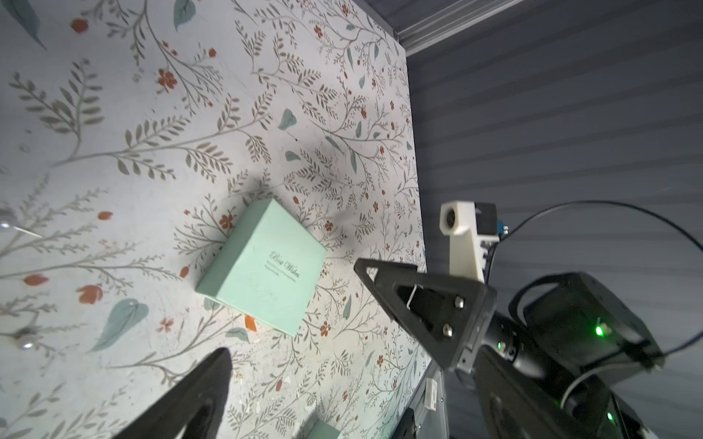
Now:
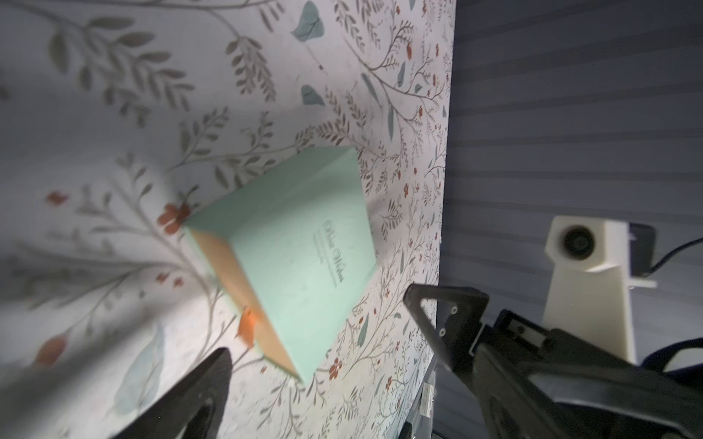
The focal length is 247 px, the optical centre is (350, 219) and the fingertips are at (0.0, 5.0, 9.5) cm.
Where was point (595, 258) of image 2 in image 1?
[456, 225]
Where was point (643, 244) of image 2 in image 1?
[489, 215]
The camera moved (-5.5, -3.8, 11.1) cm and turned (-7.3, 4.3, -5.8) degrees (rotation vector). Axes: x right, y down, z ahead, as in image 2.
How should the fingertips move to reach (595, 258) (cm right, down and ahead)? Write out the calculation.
Same point in image 1: (456, 225)
Lens distortion: small
Corrected for the turn = (456, 225) rotated by (7.3, -4.3, 5.8) degrees = (435, 203)
Shift in x = 435 - 595 = -160 px
Pixels from centre = 435 - 350 = 85 px
Depth = (focal length * move right - pixels from centre * move ahead) / shift = (247 * (-5.5) - 85 * 11.1) / (-160) = (-1358.5 - 943.5) / (-160) = -2302 / (-160) = 14.4 cm
Right of the camera ≈ 14.3 cm
Down from the camera ≈ 2.1 cm
Offset = (right, down, depth) - fingertips = (14.3, 2.1, 14.4) - (0.0, 5.0, 9.5) = (14.3, -2.9, 4.9) cm
Is that point where the fingertips would close? no
